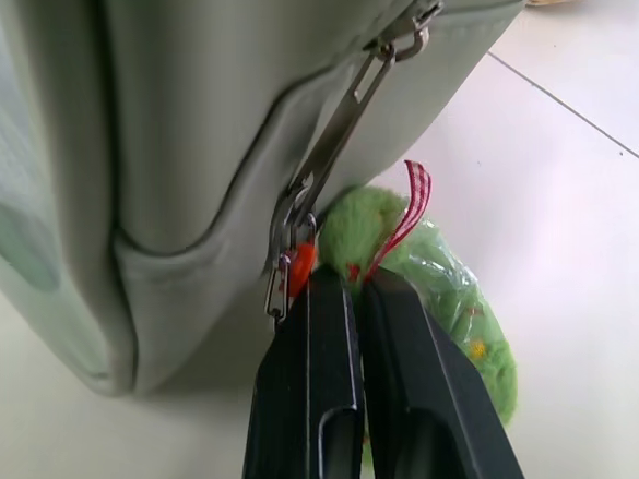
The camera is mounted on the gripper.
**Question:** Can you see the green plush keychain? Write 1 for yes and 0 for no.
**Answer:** 1

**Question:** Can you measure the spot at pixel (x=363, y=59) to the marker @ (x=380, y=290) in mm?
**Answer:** not found

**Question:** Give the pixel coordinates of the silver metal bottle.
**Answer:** not found

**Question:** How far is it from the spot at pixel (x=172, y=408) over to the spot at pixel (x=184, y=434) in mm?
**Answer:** 6 mm

